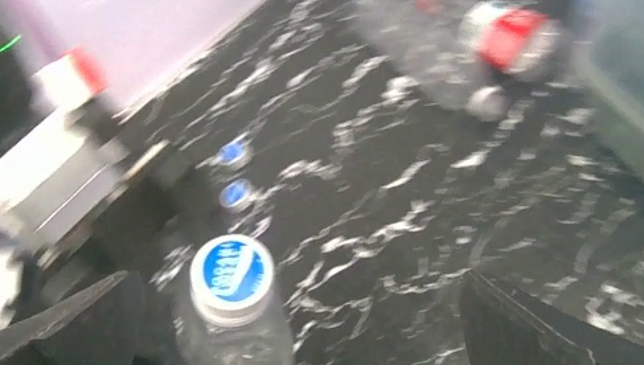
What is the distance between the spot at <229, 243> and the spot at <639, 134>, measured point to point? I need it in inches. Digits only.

14.4

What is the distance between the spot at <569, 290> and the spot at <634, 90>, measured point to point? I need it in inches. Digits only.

6.8

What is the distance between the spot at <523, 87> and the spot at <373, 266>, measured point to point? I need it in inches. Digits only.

9.4

